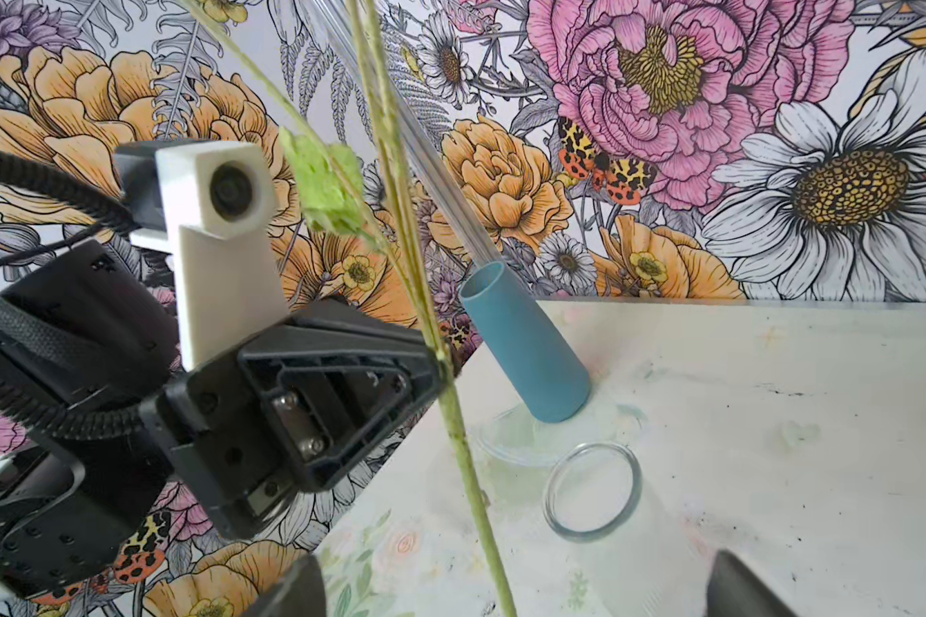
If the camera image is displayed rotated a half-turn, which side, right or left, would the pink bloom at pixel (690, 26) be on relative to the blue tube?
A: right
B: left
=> B
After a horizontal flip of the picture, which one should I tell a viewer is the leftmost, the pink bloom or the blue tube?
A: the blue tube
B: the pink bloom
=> B
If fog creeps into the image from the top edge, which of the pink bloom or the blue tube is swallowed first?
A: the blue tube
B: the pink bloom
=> B
